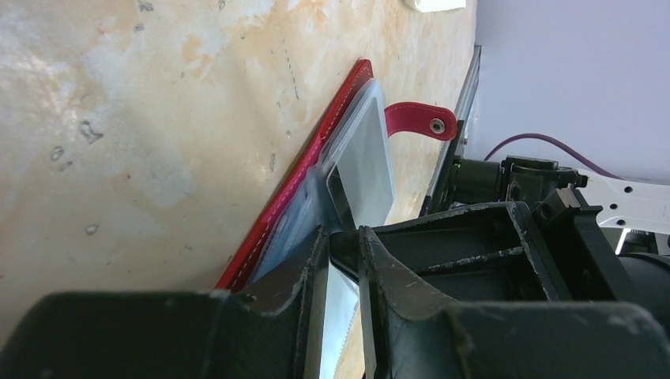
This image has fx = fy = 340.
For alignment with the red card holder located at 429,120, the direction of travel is right.
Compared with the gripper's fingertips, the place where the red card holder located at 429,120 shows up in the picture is higher.
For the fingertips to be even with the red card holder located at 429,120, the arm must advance 0.08 m.
